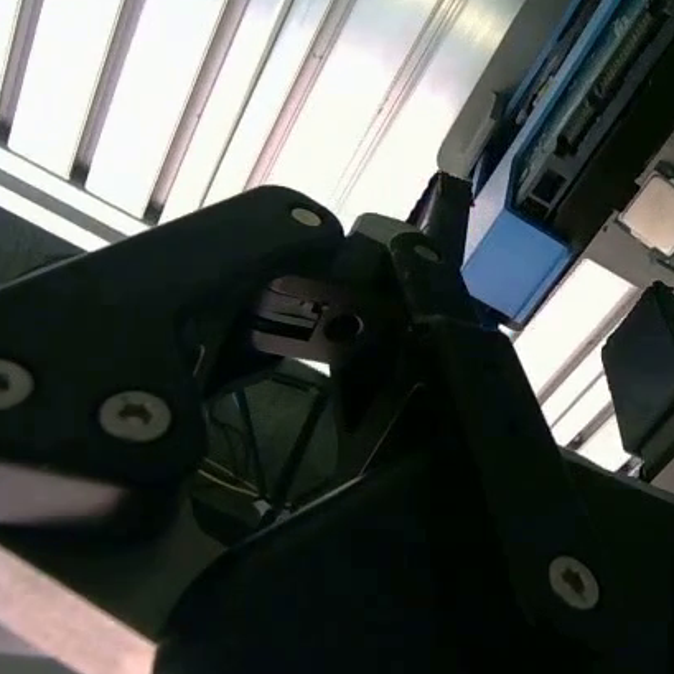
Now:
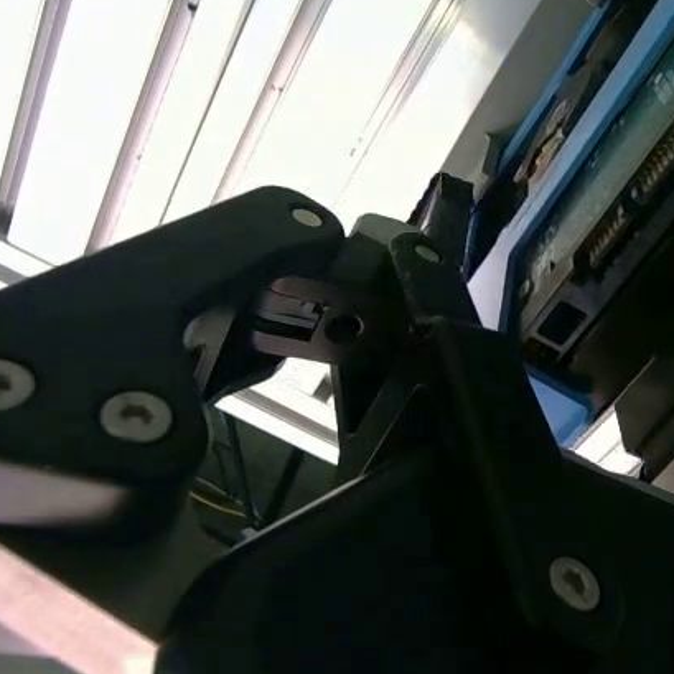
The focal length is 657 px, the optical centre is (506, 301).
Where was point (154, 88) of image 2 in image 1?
[215, 56]
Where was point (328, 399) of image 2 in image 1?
hidden
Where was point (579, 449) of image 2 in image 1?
[572, 375]
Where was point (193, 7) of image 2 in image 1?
out of view
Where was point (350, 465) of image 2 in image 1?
on the gripper
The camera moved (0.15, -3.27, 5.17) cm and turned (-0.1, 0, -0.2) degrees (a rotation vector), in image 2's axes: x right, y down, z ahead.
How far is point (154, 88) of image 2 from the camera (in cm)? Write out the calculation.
Same point in image 1: (215, 56)
Lens distortion: small
Without the rotation = (215, 56) rotated by (0.1, 0, 0.2) degrees = (216, 54)
Disparity in x = 216 − 154 = 62 px
Pixels from centre = 216 − 506 = -290 px
Depth = (focal length × move right − pixels from centre × move ahead) / disparity = (657 × 0.15 − (-290) × 5.17) / 62 = (98.55 − (-1499.3)) / 62 = 1597.85 / 62 = 25.8 cm
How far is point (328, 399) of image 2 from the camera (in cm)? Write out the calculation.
Same point in image 1: hidden, so can't triangulate
Estimated depth ≈ 33.2 cm
